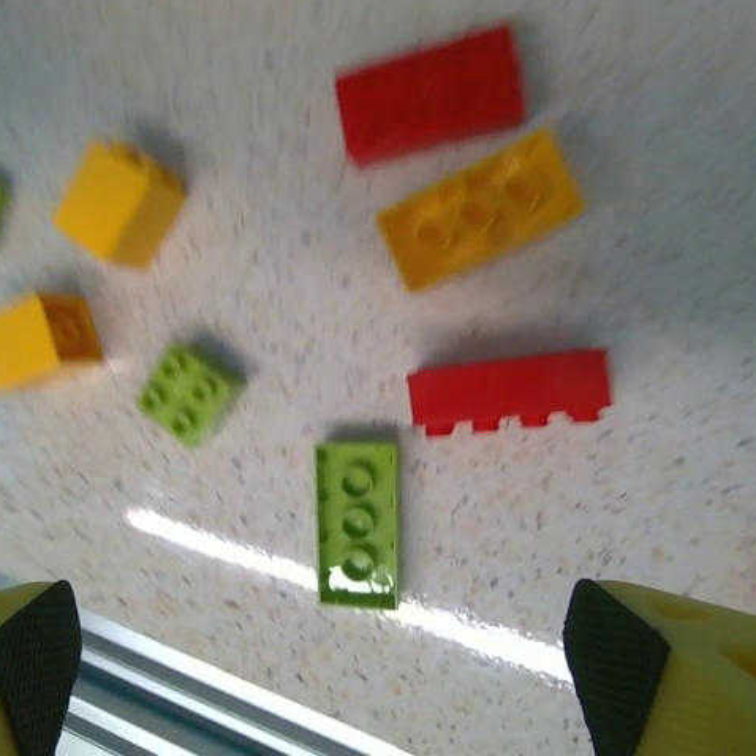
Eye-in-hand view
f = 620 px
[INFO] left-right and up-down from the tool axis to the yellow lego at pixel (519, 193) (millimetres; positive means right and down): (+68, -37)
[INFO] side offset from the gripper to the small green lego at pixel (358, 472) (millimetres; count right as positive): +16
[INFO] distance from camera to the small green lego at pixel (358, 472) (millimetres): 239
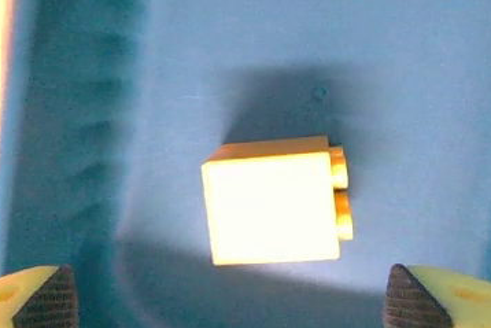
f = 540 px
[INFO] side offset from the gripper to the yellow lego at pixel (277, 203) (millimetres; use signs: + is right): +15
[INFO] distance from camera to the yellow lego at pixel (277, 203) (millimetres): 163
